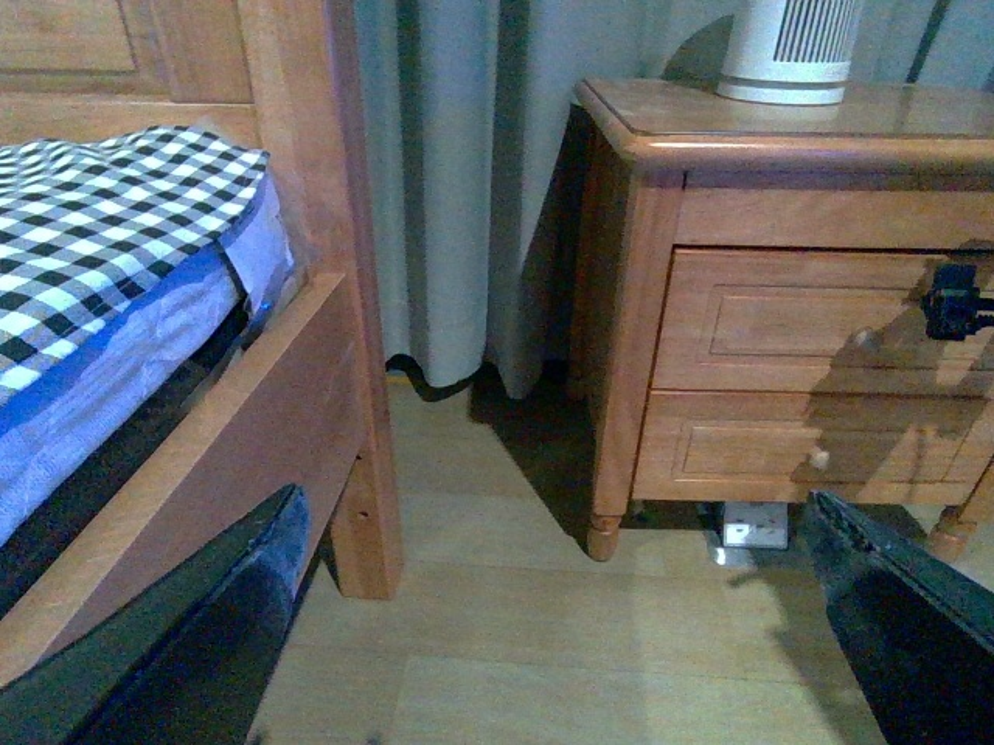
Question: I need to center on the checked cover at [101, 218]. Shift left or right?
Answer: Left

Question: Ignoring left-right and up-down, how far ahead of the fingers along the tool axis is the checked cover?
Answer: 220 mm

